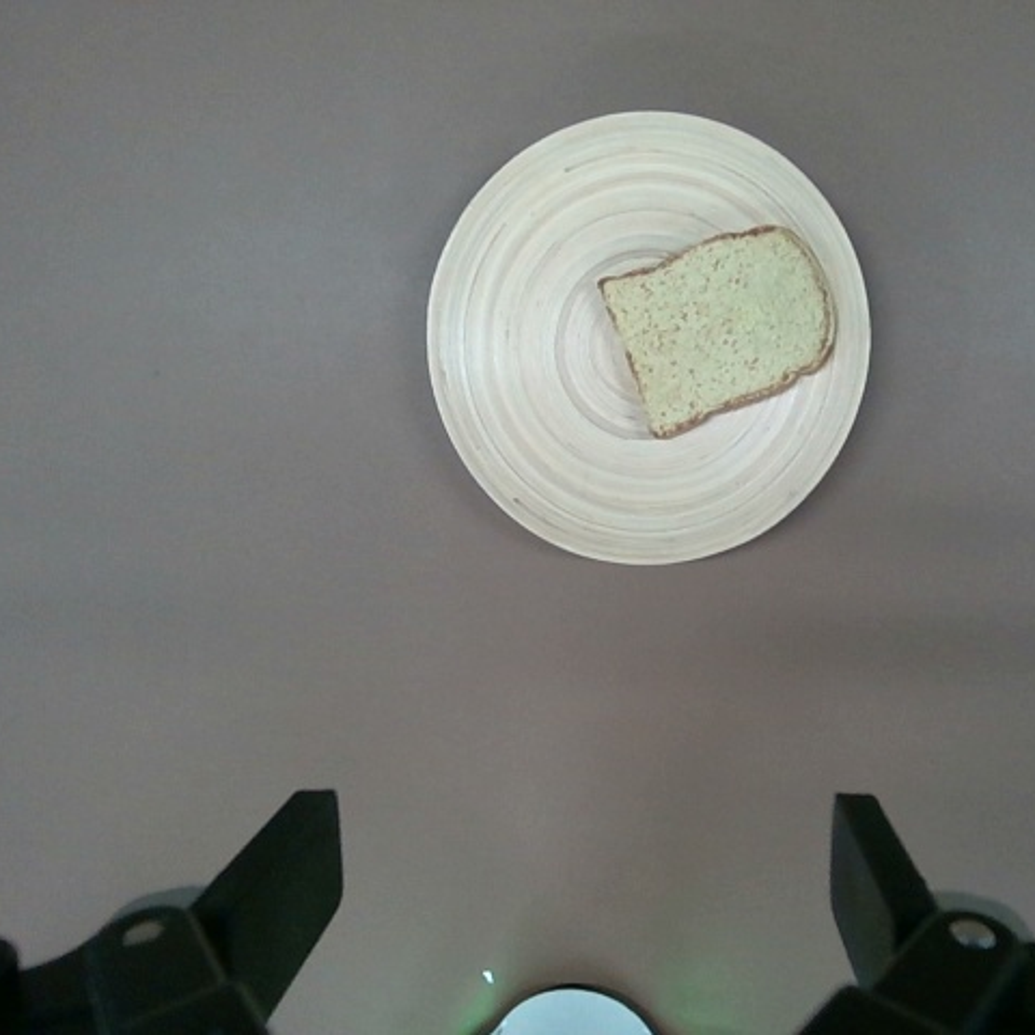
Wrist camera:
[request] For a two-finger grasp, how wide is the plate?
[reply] 299 millimeters
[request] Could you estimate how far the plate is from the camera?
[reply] 564 millimeters
